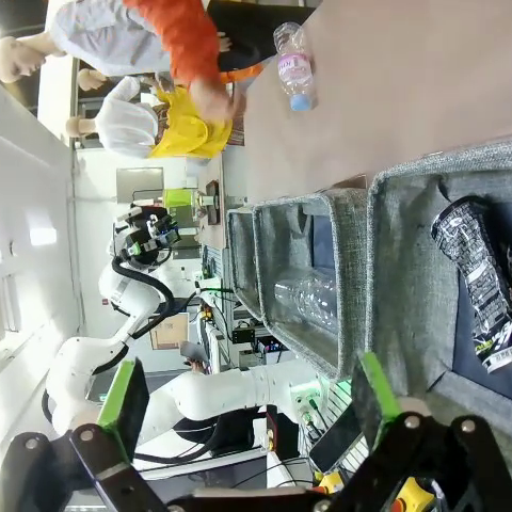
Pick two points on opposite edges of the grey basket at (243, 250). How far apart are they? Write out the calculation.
Real size ≈ 24.7 cm
Opposite edges: (238, 209), (247, 310)
Size in the image = √((247 − 238)² + (310 − 209)²) = 101 px
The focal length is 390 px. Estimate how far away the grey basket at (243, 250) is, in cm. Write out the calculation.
Depth = focal length × real size / size in the image = 390 × 24.7 / 101 = 95.4 cm
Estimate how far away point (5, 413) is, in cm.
244.7
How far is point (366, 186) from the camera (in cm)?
48.0
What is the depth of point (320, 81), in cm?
57.3
